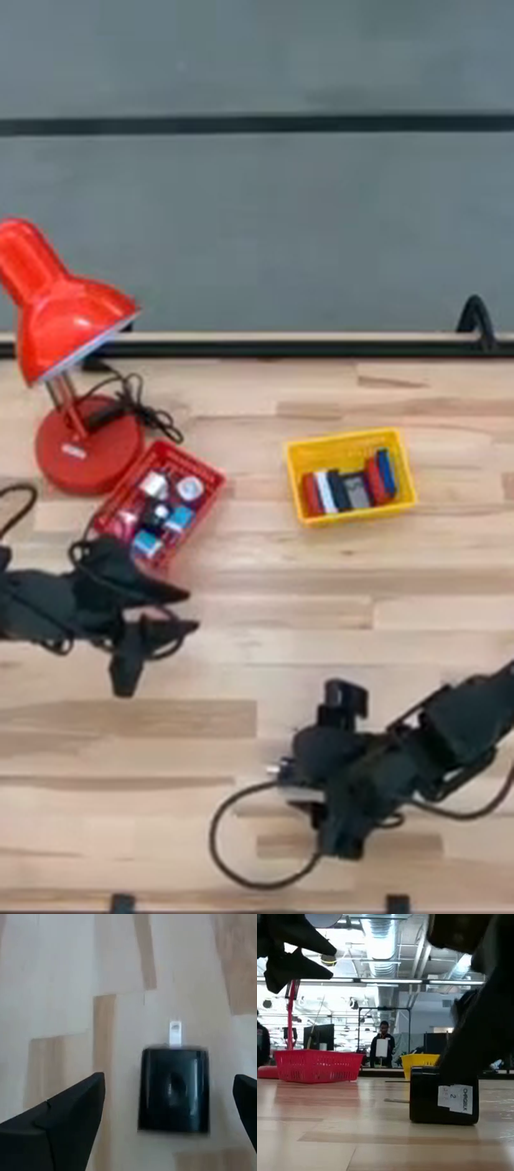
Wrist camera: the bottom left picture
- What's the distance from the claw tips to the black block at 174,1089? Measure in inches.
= 0.3
